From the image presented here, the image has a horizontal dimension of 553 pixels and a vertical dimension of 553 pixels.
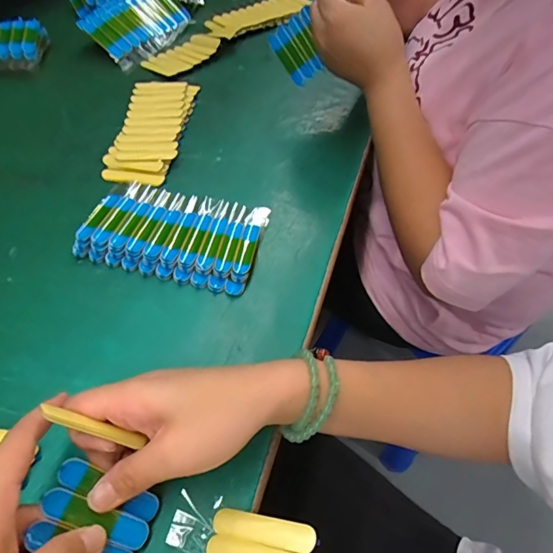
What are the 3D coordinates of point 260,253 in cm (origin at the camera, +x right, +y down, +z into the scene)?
(-1.4, -2.1, 38.9)

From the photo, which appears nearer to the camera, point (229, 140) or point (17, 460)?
point (17, 460)

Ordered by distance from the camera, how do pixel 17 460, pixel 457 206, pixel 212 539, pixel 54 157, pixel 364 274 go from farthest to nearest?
pixel 364 274, pixel 54 157, pixel 457 206, pixel 212 539, pixel 17 460

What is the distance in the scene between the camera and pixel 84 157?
1.490ft

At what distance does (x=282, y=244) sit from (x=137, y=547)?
25.5 cm

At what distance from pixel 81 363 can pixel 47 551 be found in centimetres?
14.2

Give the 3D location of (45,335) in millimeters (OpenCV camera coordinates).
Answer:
(-179, 46, 334)

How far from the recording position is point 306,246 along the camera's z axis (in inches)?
15.89

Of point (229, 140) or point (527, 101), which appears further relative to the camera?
point (229, 140)

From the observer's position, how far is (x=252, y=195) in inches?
16.89

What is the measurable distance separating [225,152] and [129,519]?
359 mm

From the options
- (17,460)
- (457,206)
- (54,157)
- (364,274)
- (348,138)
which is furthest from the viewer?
(364,274)

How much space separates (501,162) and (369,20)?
183 mm

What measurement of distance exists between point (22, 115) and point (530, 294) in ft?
2.13

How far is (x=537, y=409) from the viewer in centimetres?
29.3

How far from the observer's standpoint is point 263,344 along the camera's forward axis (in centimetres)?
34.1

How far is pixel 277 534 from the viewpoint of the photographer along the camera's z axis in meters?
0.25

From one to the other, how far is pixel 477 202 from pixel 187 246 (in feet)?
0.82

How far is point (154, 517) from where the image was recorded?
0.841 feet

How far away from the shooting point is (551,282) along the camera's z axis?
1.785ft

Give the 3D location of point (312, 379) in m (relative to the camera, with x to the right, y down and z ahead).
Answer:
(0.022, 0.063, 0.262)

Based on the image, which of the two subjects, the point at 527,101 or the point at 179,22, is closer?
the point at 527,101

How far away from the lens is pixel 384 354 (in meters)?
0.86
